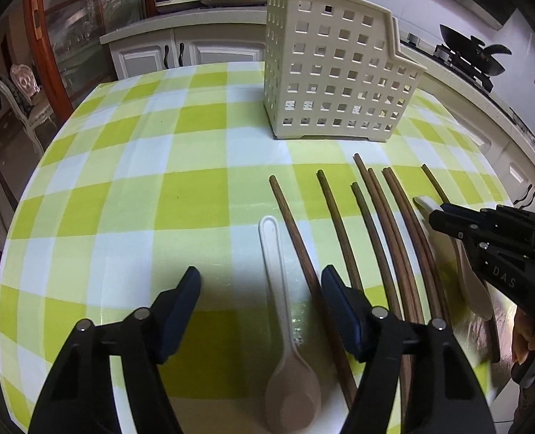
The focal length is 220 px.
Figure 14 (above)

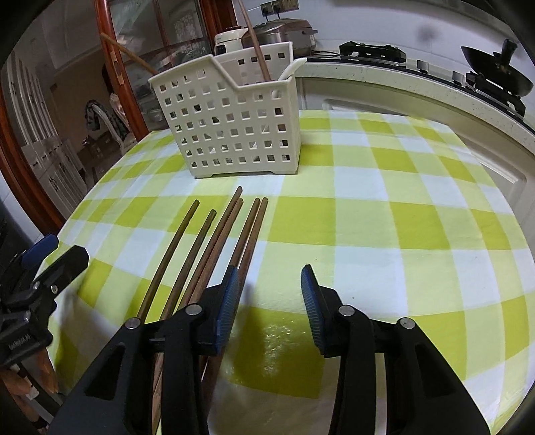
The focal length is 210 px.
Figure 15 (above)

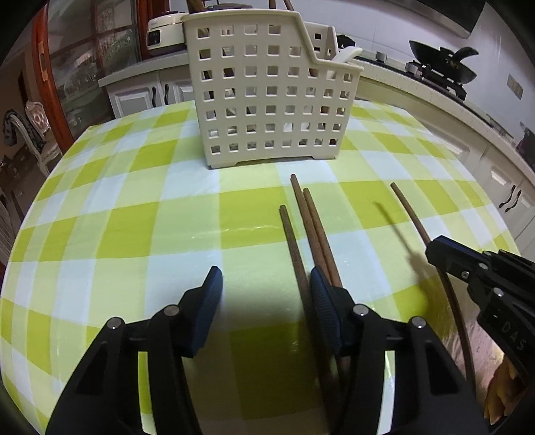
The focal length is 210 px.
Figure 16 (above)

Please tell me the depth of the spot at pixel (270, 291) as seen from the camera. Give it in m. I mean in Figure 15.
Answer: About 0.14 m.
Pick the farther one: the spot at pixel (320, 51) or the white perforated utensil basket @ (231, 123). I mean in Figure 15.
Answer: Probably the spot at pixel (320, 51).
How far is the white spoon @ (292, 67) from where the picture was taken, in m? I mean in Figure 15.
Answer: Estimated at 0.16 m.
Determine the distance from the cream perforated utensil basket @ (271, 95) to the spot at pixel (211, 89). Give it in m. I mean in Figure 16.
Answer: Somewhere around 0.05 m.
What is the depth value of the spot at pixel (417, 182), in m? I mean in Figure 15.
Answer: Its depth is about 0.19 m.
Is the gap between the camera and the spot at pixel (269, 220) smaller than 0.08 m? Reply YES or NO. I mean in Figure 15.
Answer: NO
